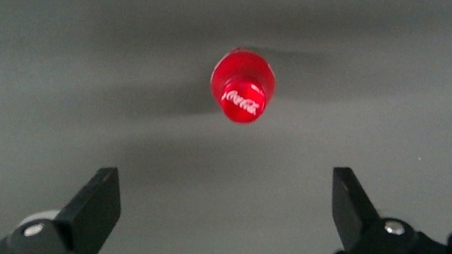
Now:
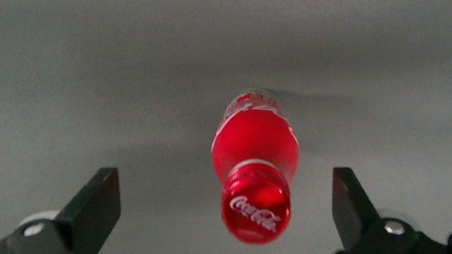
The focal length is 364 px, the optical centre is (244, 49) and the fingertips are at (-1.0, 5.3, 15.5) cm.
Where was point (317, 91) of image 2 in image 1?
[297, 49]
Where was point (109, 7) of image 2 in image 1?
out of view
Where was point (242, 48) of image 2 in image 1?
[234, 13]
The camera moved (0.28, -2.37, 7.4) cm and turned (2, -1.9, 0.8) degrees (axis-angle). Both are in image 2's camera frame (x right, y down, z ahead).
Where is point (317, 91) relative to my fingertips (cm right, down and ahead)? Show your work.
Match in image 1: (297, 49)
Lens distortion: small
With the camera's turn undone = (297, 49) rotated by (-2, 1.9, -0.8) degrees = (310, 61)
Disparity in y = 61 − 91 = -30 px
Pixels from centre = 61 − 49 = 12 px
Depth = (focal length × move down − pixels from centre × move ahead) / disparity = (364 × (-2.37) − 12 × 7.4) / (-30) = (-862.68 − 88.8) / (-30) = -951.48 / (-30) = 31.7 cm
Right of the camera = (x − centre x) × depth / focal length = (317 − 244) × 31.7 / 364 = 6.4 cm
Down from the camera = (y − centre y) × depth / focal length = (91 − 49) × 31.7 / 364 = 3.7 cm
From the fingertips = (right, down, depth) − fingertips = (6.4, 3.7, 31.7) − (-1.0, 5.3, 15.5) = (7.4, -1.6, 16.2) cm
Between the fingers? no
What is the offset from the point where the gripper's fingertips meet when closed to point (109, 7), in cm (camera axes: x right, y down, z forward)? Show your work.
Match in image 1: out of view, so can't triangulate
Depth by eye ≈ 31.9 cm
Right of the camera ≈ -12.0 cm
Down from the camera ≈ -3.7 cm
From the fingertips = (right, down, depth) − fingertips = (-12.0, -3.7, 31.9) − (-1.0, 5.3, 15.5) = (-11.0, -9.0, 16.4) cm
Between the fingers? no
